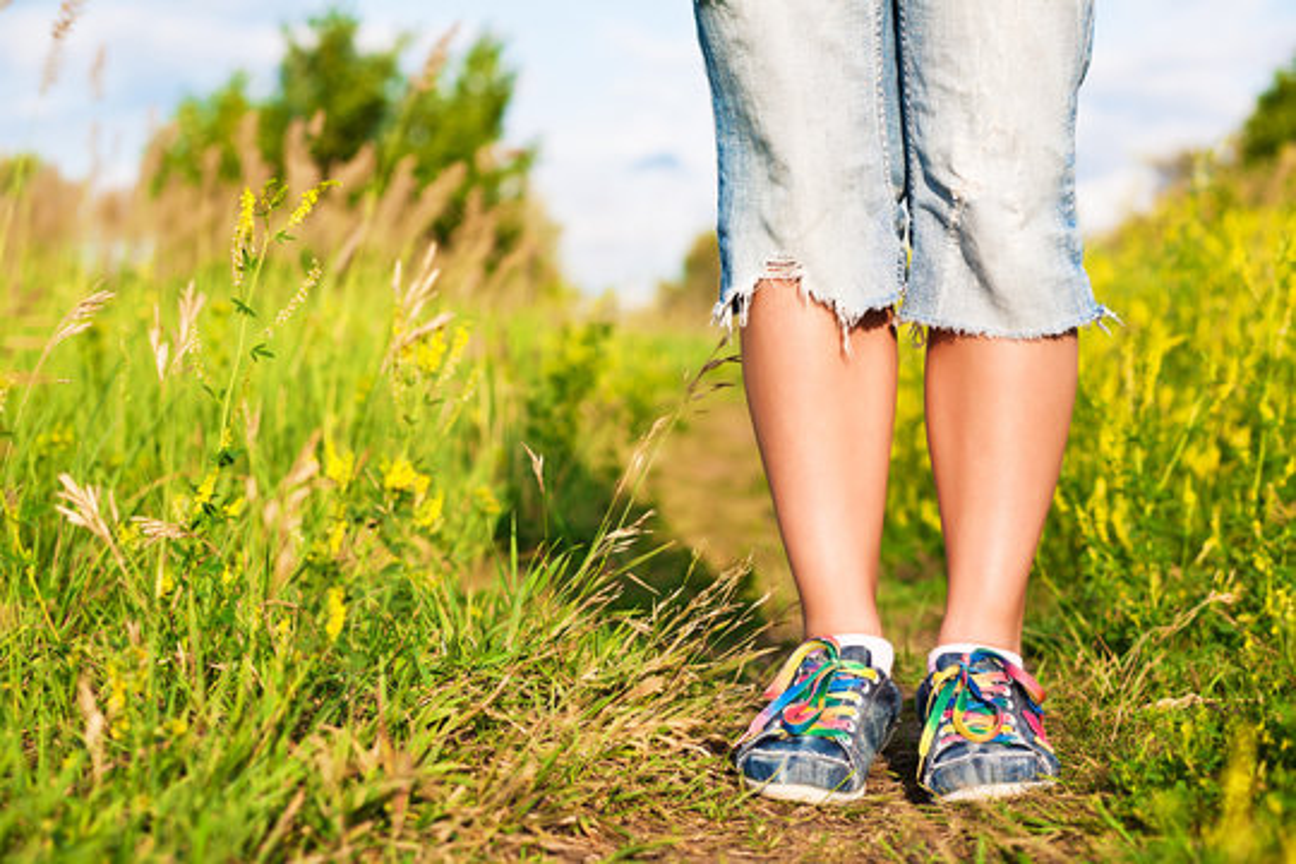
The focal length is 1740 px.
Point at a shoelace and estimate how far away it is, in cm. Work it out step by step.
Location: (814, 694)
Opposite edges: (735, 745), (867, 666)
Size in pixels = sqrt((867 - 735)**2 + (745 - 666)**2) = 154 px
True size ~ 10.8 cm
Distance from the camera = focal length * true size / size in pixels = 1740 * 10.8 / 154 = 122.0 cm
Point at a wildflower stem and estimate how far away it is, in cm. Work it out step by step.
Location: (243, 334)
Opposite edges: (219, 447), (267, 214)
Size in pixels = sqrt((267 - 219)**2 + (447 - 214)**2) = 238 px
True size ~ 16.1 cm
Distance from the camera = focal length * true size / size in pixels = 1740 * 16.1 / 238 = 117.7 cm
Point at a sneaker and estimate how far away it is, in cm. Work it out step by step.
Location: (819, 726)
Opposite edges: (769, 795), (870, 656)
Size in pixels = sqrt((870 - 769)**2 + (795 - 656)**2) = 172 px
True size ~ 12.0 cm
Distance from the camera = focal length * true size / size in pixels = 1740 * 12.0 / 172 = 121.4 cm
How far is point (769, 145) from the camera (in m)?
1.270
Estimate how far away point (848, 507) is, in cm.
128.7
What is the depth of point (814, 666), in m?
1.255
